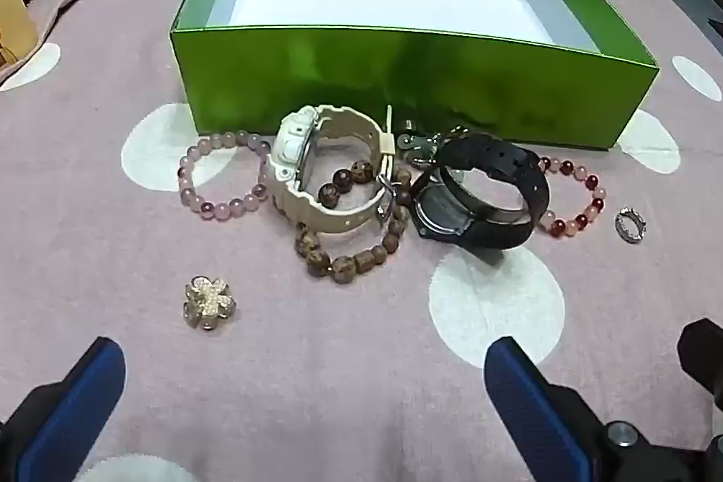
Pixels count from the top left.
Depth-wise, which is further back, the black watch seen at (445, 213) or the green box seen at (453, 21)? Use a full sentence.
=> When the black watch seen at (445, 213) and the green box seen at (453, 21) are compared by camera distance, the farther is the green box.
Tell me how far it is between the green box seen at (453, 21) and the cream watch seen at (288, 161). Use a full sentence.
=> The distance from the green box seen at (453, 21) to the cream watch seen at (288, 161) is 0.221 m.
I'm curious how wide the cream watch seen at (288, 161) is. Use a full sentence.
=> The physical width of the cream watch seen at (288, 161) comes out to 0.058 m.
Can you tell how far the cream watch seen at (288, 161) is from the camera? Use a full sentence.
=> The camera's distance to the cream watch seen at (288, 161) comes out to 0.197 m.
